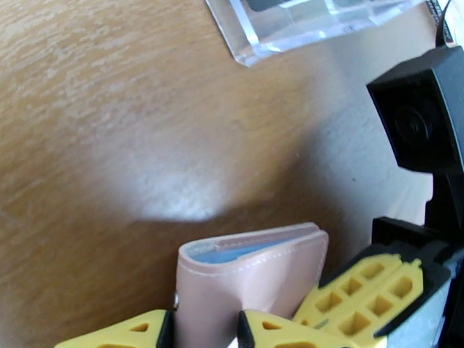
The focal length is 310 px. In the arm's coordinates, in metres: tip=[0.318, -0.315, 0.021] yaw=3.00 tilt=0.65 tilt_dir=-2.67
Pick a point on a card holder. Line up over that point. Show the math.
Card holder: pixel (252, 278)
Where the gripper would land: (219, 316)
Gap right in the picture ≈ 0.007 m
Gap up in the picture ≈ 0.014 m
Picture right, in the arm's axes = (cos(yaw), sin(yaw)) = (cos(3.00), sin(3.00)) = (-0.990, 0.141)
Picture up, in the arm's axes = (-sin(yaw), cos(yaw)) = (-0.141, -0.990)
Move = gap right · picture right + gap up · picture up = 0.007 · (-0.990, 0.141) + 0.014 · (-0.141, -0.990) = (-0.009, -0.013) m
Target = tip + move = (0.318, -0.315) + (-0.009, -0.013) = (0.309, -0.328) m
Length of the move = √((-0.009)² + (-0.013)²) = 0.016 m
Lined up to begin with (within 0.02 m)? 0.016 < 0.02, so yes
